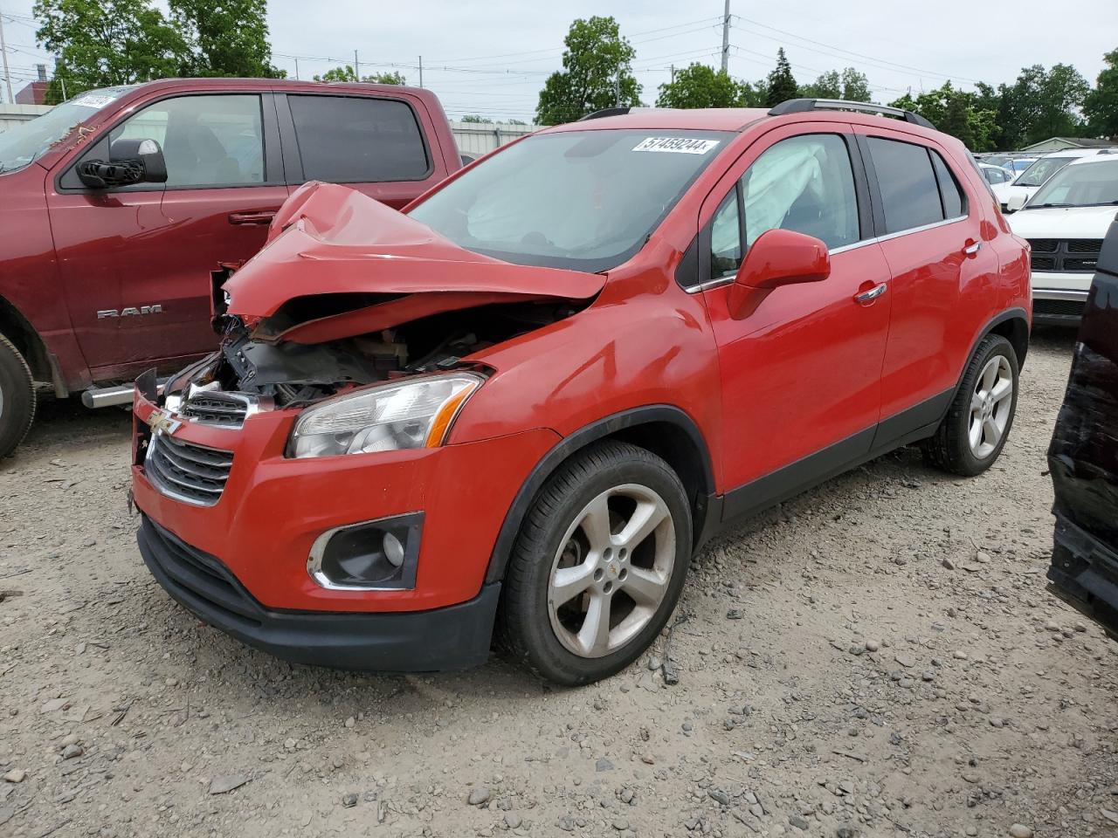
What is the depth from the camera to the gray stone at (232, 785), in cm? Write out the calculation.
Edge pixels: (209, 786), (249, 780)
Physical size across the view ≈ 10.8 cm
Size in pixels = √((249 - 209)² + (786 - 780)²) = 40 px
Focal length ≈ 840 px
Distance from the camera = focal length × physical size / size in pixels = 840 × 10.8 / 40 = 226.8 cm
